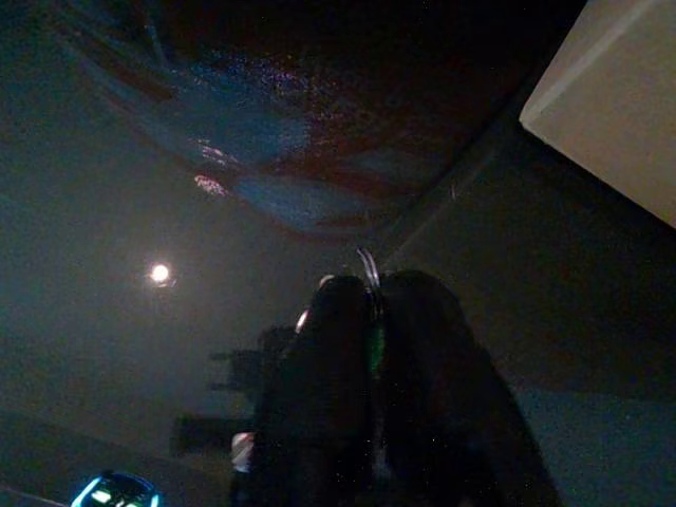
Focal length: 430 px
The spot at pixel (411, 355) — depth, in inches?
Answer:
Roughly 2.7 inches.
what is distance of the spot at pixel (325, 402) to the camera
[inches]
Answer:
It's roughly 2.3 inches from the lens.
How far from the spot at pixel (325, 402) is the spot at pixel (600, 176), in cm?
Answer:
Somewhere around 11.1 centimetres.
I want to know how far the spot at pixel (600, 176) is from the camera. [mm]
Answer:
Maybe 124 millimetres.
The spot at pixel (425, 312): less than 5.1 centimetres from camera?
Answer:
No.
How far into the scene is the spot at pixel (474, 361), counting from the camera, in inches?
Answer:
Looks like 2.5 inches.
